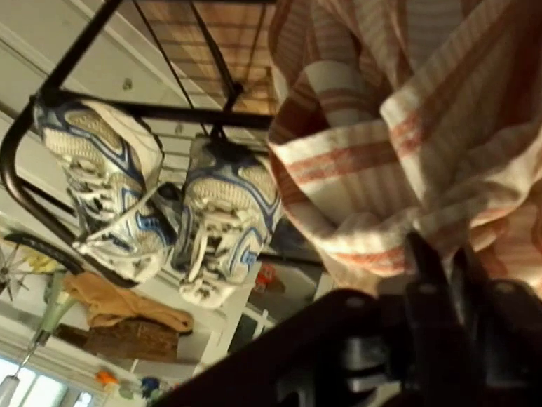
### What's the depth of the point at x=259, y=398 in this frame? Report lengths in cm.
9.1 centimeters

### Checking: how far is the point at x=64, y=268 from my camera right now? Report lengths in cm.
190.9 centimeters

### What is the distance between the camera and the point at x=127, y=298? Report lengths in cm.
191.8 centimeters

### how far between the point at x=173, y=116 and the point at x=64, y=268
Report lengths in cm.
157.5 centimeters

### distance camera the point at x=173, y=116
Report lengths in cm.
49.6 centimeters

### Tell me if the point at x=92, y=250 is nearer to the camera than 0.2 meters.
no

